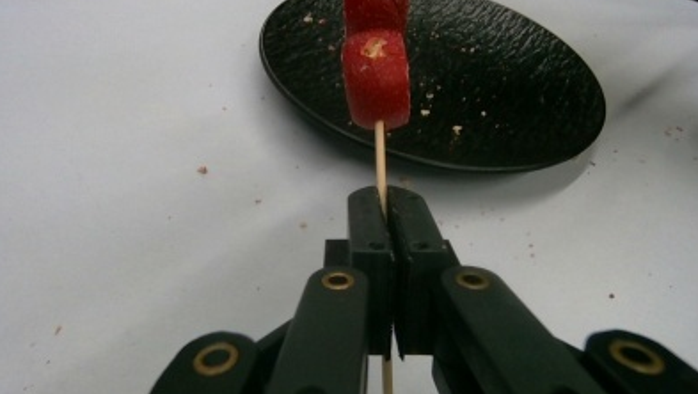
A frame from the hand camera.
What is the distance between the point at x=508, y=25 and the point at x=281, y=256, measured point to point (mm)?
Around 245 millimetres.

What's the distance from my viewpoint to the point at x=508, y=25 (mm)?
Somewhere near 284 millimetres.

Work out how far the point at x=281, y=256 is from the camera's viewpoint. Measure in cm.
15.6 centimetres or so.

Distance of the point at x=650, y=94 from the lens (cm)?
About 28.2 centimetres from the camera.

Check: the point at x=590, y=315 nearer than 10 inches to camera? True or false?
true

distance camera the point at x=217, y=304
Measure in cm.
Looks like 14.0 centimetres.

